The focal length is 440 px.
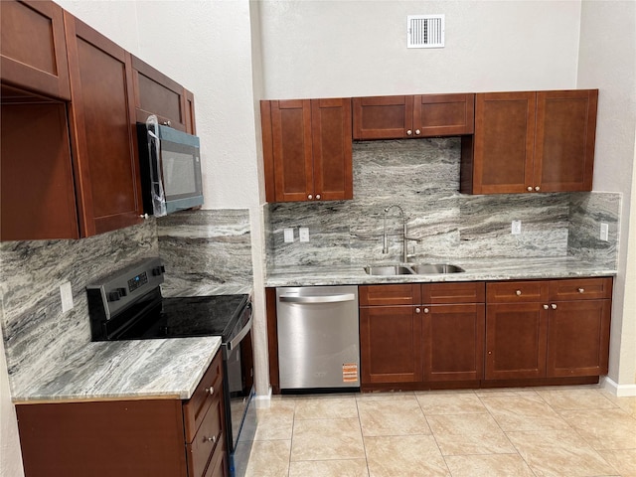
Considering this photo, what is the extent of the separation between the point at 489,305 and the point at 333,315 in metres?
1.12

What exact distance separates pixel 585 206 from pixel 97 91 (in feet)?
11.1

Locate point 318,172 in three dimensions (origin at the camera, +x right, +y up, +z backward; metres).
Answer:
(0.00, 0.49, -3.23)

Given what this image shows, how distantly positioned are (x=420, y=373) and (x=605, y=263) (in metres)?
1.56

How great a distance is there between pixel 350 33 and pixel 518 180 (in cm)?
172

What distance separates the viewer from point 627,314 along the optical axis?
3025mm

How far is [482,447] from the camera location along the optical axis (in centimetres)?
258

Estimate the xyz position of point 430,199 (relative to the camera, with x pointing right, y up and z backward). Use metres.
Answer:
(0.94, 0.33, -3.62)

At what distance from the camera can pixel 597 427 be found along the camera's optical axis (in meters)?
2.73

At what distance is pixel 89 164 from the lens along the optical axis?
5.07 feet

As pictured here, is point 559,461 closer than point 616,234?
Yes

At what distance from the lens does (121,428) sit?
157 centimetres

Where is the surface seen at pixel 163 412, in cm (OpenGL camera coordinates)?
(-56, -63, -157)

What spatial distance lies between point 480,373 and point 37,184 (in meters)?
2.98

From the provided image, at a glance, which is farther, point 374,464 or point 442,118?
point 442,118

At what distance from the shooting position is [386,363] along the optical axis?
3.19 m

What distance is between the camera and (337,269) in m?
3.46

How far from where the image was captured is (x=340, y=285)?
10.2 feet

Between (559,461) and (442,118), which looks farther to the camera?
(442,118)

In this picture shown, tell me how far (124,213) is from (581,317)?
10.1ft

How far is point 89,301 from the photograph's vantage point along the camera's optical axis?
2.05m
